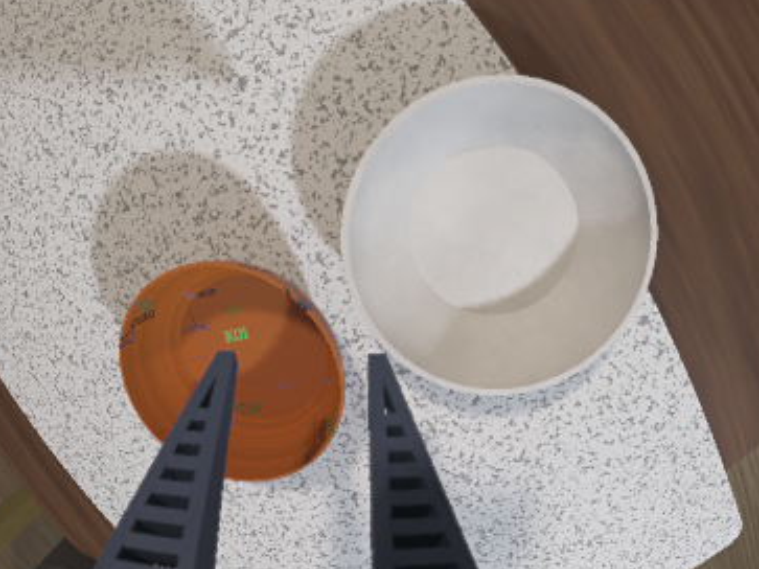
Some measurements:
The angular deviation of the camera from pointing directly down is 15°.
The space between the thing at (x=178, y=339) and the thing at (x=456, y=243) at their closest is 1cm.
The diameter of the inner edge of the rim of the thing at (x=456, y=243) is 10cm.
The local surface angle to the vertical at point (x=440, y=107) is 31°.
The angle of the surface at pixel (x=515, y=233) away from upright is 90°.
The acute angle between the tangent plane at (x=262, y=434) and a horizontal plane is 64°.
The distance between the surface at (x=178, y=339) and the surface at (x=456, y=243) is 12cm.
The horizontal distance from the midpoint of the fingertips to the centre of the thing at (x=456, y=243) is 6cm.
